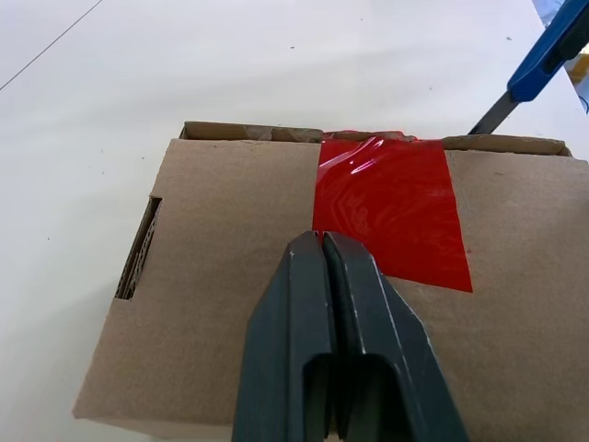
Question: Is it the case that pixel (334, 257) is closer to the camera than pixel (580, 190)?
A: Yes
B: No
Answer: A

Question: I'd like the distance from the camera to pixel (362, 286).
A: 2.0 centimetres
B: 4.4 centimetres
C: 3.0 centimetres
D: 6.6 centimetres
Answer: D

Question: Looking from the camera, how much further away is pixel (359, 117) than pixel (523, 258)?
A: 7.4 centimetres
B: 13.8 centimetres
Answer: B

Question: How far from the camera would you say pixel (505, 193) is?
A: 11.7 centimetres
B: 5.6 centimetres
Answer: A

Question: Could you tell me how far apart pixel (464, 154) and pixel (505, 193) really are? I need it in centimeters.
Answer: 2.0 centimetres.

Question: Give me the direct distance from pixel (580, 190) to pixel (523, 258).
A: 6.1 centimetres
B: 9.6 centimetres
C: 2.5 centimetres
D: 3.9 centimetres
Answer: D

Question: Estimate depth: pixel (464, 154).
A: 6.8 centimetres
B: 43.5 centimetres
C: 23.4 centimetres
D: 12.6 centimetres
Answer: D

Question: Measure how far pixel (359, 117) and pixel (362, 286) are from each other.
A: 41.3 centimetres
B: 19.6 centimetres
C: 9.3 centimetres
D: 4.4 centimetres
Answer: B

